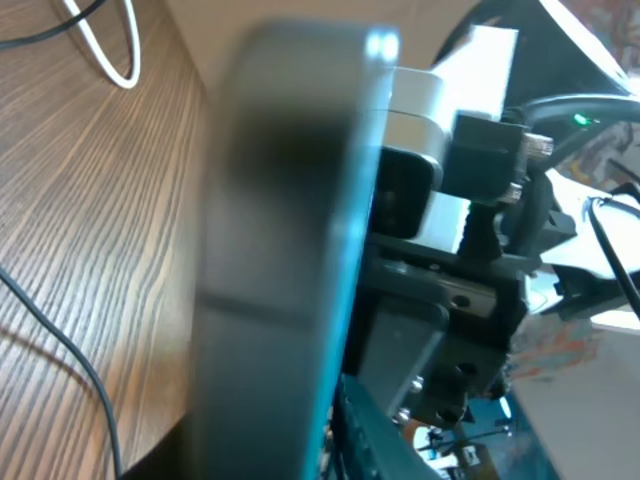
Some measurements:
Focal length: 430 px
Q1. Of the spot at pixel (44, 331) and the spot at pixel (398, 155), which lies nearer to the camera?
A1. The spot at pixel (398, 155)

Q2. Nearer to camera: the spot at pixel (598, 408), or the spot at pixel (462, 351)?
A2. The spot at pixel (462, 351)

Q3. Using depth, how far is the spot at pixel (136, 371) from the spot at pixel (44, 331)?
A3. 0.09 m

